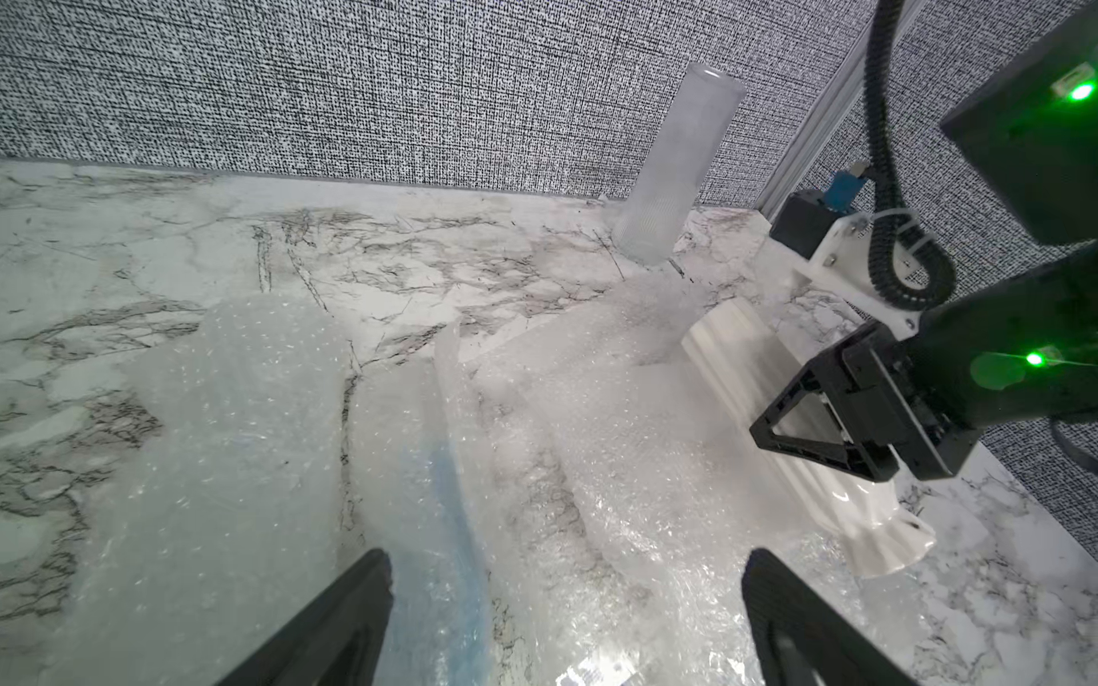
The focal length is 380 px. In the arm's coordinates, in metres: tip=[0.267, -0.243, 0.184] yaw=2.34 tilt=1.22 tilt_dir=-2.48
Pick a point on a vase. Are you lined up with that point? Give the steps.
Vase: at (879, 534)
Where the gripper would land if lowered straight down: (489, 640)
Error right in the picture ≈ 0.210 m
Error up in the picture ≈ 0.049 m
Picture right, in the arm's axes = (cos(yaw), sin(yaw)) = (cos(2.34), sin(2.34)) = (-0.696, 0.718)
Picture up, in the arm's axes = (-sin(yaw), cos(yaw)) = (-0.718, -0.696)
Move = error right × picture right + error up × picture up = 0.210 × (-0.696, 0.718) + 0.049 × (-0.718, -0.696) = (-0.181, 0.117) m
Goal = tip + move = (0.267, -0.243) + (-0.181, 0.117) = (0.086, -0.126) m
Distance to move = √((-0.181)² + 0.117²) = 0.216 m
Lined up (within 0.02 m)? 0.216 ≥ 0.02, so no
